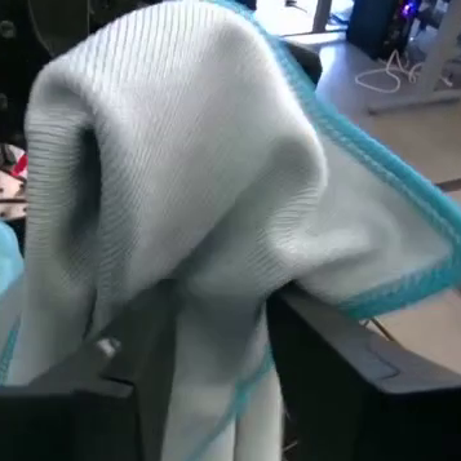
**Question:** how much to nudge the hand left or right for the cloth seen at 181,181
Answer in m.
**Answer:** 0.013 to the left

